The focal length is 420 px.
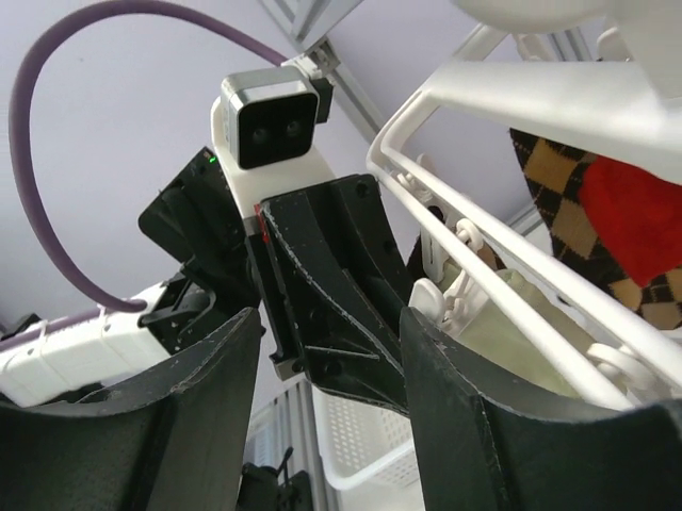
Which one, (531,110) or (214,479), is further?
(531,110)

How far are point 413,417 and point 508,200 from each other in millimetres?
714

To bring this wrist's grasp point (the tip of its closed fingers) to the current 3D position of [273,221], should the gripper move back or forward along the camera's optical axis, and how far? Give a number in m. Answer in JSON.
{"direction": "forward", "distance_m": 0.044}

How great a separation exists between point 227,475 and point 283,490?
2.002ft

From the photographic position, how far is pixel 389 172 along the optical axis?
21.2 centimetres

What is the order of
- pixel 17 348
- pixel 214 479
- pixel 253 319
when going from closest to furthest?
pixel 214 479 < pixel 253 319 < pixel 17 348

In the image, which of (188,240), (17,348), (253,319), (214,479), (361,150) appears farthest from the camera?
(361,150)

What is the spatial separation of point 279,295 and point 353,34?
0.510 meters

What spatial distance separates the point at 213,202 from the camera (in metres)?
0.263

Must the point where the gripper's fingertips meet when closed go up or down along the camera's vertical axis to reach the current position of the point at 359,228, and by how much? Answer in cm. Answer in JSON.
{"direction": "up", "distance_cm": 3.5}

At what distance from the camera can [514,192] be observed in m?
0.754

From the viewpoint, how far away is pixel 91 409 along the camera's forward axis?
6.0 centimetres

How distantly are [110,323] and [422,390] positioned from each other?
30.2cm

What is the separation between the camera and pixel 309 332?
0.205 meters

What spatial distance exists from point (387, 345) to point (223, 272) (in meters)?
0.156

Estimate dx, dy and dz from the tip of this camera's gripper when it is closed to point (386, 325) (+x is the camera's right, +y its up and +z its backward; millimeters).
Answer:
(23, -8, -30)

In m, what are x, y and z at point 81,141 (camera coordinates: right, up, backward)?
(-0.380, 0.173, -0.606)

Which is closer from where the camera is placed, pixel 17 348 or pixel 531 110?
pixel 531 110

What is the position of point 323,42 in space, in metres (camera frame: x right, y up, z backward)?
(-0.023, 0.280, -0.535)

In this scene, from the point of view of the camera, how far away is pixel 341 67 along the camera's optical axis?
0.567 metres

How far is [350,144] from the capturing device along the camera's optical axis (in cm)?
66.0

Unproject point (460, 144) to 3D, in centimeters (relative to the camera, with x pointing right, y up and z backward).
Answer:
(20.2, 19.4, -70.2)

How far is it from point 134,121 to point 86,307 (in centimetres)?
33.2

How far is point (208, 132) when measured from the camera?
62.7 centimetres

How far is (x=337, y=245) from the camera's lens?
21.4 centimetres

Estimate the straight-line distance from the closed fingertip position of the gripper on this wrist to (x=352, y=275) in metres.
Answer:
0.066

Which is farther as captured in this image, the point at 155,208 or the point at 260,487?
the point at 260,487
